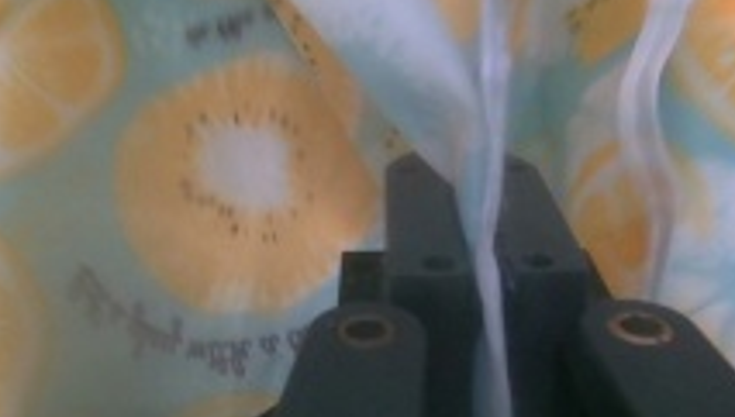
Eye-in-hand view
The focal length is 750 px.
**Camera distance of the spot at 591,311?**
approximately 0.072 m

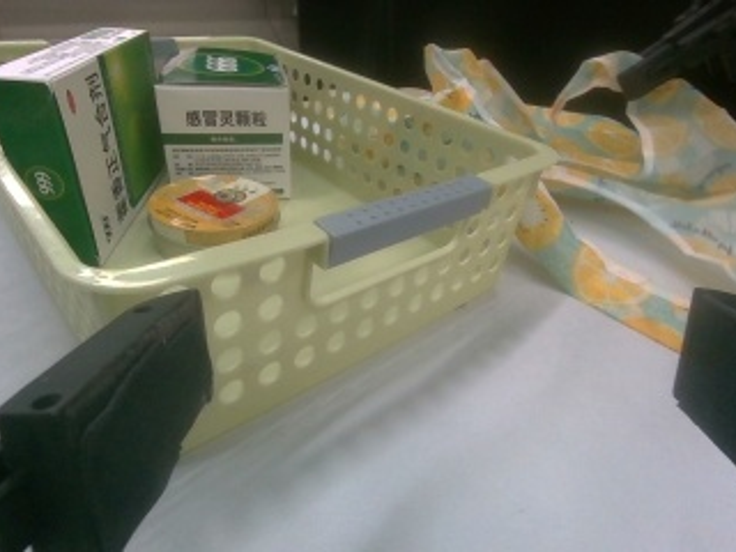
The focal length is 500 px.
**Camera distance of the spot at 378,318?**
approximately 0.212 m

